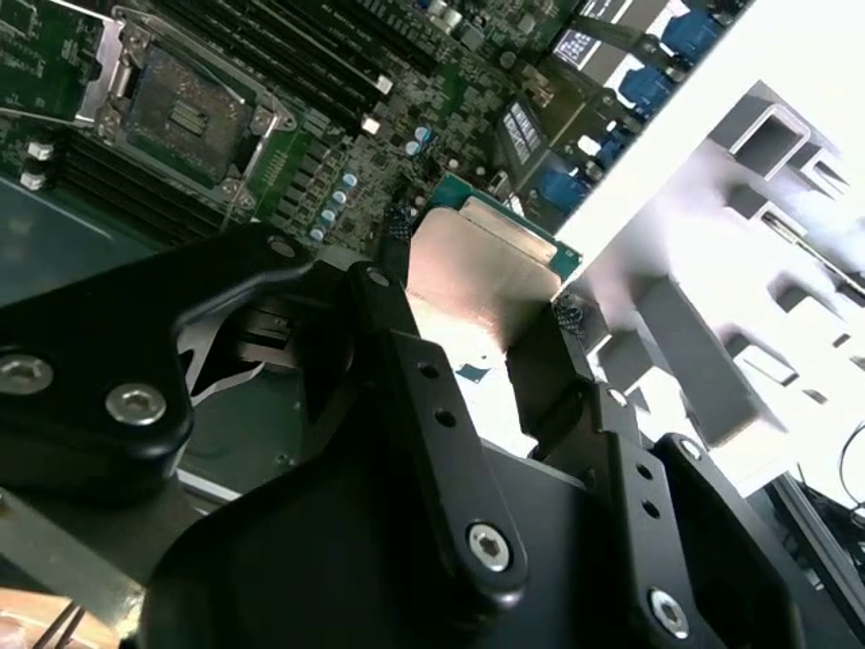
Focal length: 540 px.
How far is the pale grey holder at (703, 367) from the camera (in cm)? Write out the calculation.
Actual size ≈ 3.1 cm
Edge pixels: (677, 381), (723, 348)
Apparent size = √((723 − 677)² + (381 − 348)²) = 57 px
Distance from the camera = focal length × actual size / apparent size = 540 × 3.1 / 57 = 29.4 cm
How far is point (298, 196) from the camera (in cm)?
31.3
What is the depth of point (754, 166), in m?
0.292
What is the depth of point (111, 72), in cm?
27.5
